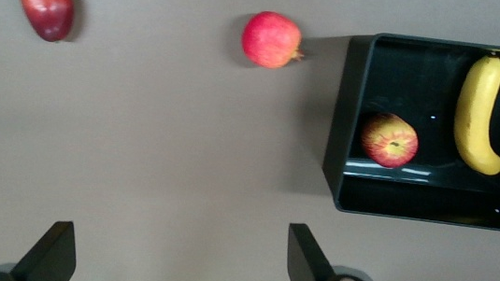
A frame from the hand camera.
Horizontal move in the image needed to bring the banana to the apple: left.
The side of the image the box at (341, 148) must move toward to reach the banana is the right.
